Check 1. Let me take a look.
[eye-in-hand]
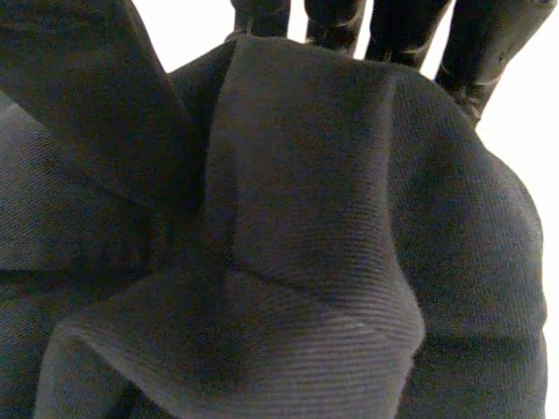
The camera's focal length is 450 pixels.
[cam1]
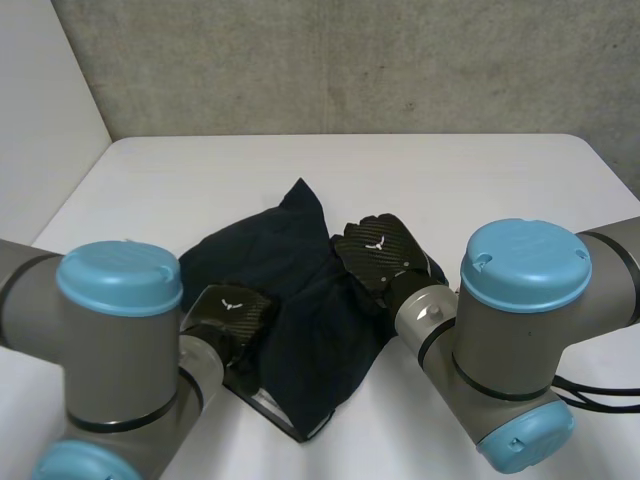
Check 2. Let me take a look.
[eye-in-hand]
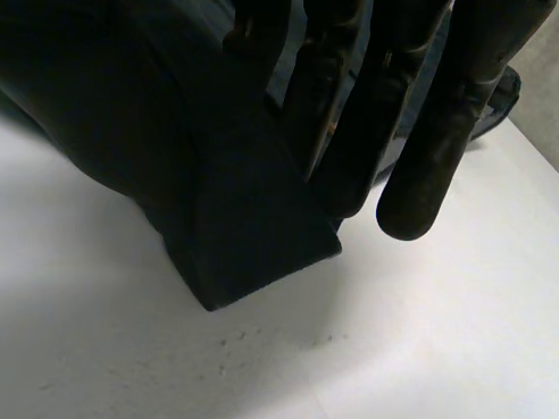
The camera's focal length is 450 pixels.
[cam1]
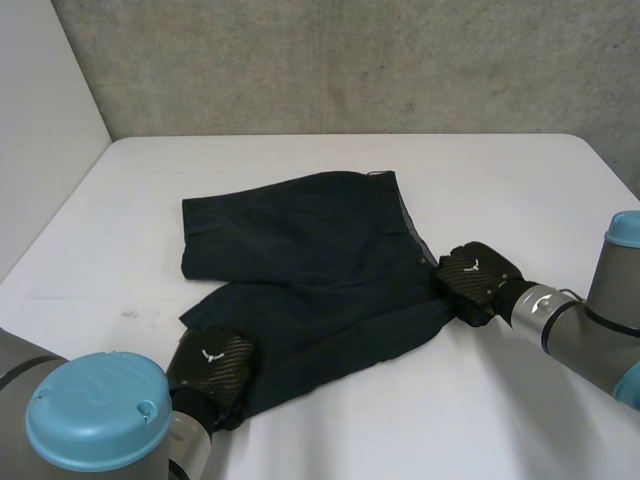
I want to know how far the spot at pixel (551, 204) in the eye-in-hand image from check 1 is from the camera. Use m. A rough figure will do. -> 0.59 m
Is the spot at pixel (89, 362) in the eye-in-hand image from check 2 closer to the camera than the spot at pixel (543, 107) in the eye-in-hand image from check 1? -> yes
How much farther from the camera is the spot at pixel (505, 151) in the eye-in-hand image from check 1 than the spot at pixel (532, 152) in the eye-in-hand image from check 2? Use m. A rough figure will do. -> 0.08 m
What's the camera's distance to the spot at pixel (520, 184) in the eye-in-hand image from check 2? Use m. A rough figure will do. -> 0.47 m
